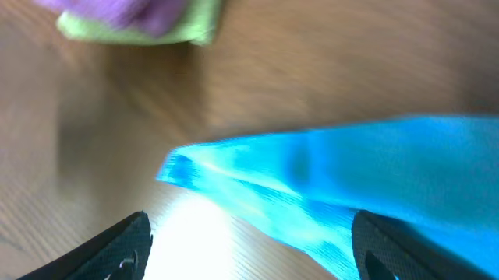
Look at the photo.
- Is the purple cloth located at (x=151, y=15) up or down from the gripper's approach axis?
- up
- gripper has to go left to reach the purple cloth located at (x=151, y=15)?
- yes
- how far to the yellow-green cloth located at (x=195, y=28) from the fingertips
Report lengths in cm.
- about 19.7 cm
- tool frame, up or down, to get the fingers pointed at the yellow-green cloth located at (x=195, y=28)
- up
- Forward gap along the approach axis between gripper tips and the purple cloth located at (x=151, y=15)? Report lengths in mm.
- about 150 mm
